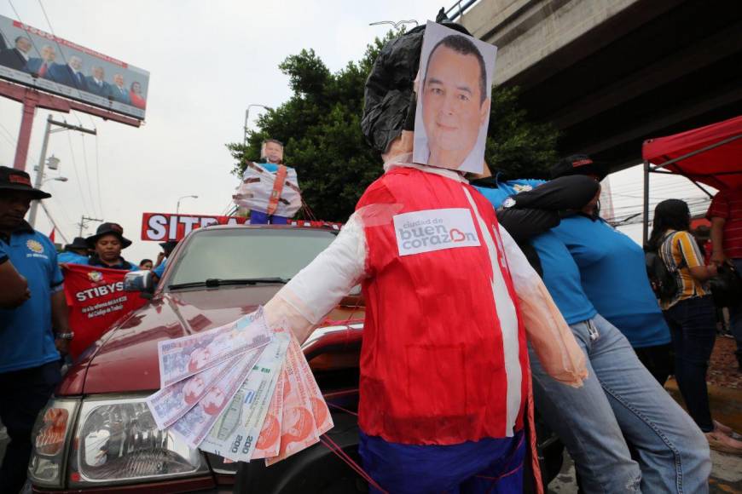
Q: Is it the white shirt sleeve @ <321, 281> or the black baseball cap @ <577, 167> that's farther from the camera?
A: The more distant is the black baseball cap.
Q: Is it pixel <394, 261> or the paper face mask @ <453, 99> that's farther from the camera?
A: The more distant is the paper face mask @ <453, 99>.
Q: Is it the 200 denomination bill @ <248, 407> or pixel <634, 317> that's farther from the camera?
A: The more distant is pixel <634, 317>.
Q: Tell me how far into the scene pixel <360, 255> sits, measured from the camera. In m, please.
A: 0.928 m, roughly.
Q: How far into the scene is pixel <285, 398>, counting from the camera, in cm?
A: 83.9 cm or so.
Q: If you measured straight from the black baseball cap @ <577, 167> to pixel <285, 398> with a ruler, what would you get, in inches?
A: That's roughly 49.8 in.
